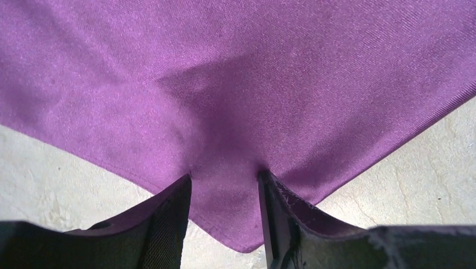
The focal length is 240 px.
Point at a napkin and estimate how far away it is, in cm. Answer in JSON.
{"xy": [235, 84], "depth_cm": 11.4}
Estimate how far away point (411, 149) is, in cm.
13.1
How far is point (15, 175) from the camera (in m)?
0.169
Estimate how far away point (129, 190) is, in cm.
17.1
